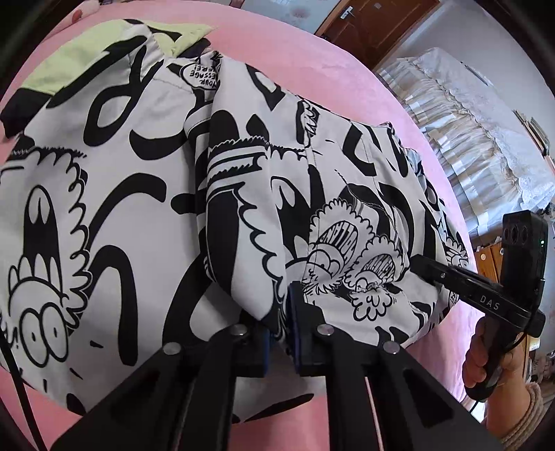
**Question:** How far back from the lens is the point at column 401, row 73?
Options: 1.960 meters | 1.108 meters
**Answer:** 1.108 meters

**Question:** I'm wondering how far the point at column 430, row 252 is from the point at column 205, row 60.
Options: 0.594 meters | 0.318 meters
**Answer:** 0.318 meters

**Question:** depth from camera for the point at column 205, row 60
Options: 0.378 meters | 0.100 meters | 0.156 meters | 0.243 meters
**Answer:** 0.156 meters

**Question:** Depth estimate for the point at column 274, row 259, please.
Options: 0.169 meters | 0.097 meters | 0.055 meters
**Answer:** 0.097 meters

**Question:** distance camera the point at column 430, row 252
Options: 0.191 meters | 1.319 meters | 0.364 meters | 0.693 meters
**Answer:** 0.191 meters

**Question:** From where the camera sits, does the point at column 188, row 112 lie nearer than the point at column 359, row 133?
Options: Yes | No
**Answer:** Yes

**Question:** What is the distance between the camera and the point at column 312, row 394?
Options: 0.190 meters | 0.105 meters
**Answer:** 0.105 meters

